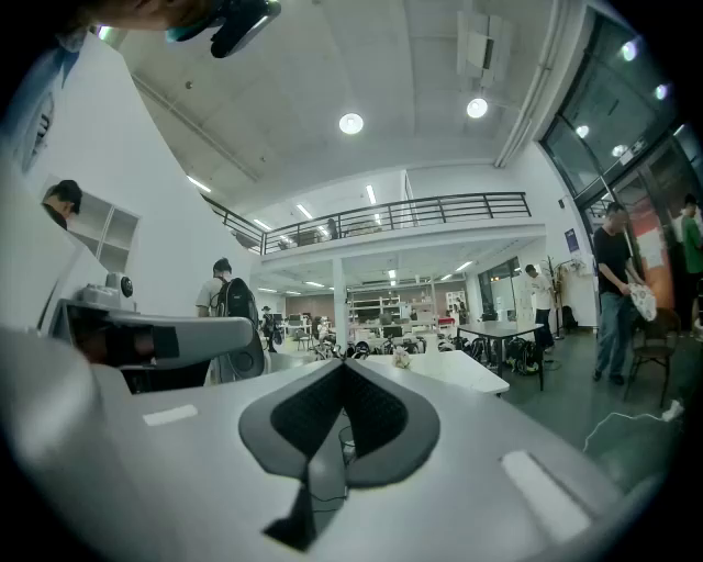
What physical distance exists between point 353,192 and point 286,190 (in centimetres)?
251.5

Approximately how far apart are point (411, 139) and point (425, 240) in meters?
3.080

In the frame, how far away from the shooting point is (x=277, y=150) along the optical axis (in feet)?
13.349

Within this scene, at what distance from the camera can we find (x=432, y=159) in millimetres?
3648

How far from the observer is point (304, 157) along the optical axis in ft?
14.262

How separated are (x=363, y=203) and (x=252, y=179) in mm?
4335

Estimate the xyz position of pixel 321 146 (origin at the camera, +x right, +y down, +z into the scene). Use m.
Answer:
(-0.788, -3.868, 4.116)

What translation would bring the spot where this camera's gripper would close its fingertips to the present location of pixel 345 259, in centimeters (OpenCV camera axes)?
(-5.8, -49.4, 397.0)

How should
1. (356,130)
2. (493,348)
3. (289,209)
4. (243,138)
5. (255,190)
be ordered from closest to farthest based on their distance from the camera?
(493,348) → (356,130) → (243,138) → (255,190) → (289,209)

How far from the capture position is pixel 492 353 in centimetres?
196.4

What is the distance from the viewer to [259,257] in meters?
4.523

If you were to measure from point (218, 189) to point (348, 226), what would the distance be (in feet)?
17.541

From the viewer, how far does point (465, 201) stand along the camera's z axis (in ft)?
10.989

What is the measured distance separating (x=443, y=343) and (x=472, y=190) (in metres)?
3.826

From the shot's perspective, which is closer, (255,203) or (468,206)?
(468,206)

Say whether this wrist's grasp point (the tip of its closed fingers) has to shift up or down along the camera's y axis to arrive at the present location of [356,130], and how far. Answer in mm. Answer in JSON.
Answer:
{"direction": "up", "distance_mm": 3241}

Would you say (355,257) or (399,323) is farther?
(355,257)

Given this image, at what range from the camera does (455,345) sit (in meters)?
2.470

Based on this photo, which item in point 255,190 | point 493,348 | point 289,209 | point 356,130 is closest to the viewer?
point 493,348

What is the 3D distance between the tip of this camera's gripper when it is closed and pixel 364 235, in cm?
371.2

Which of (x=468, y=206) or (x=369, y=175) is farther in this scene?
(x=369, y=175)

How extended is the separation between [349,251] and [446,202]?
8.917 ft

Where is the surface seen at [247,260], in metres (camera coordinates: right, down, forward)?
(-1.657, -0.275, 2.490)

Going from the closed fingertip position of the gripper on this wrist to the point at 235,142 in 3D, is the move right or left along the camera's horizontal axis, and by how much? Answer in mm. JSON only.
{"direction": "left", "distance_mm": 3316}

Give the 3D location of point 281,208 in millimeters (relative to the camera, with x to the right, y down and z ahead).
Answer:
(-2833, -2970, 6510)

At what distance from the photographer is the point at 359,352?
243.8 centimetres

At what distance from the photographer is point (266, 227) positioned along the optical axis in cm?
770.8
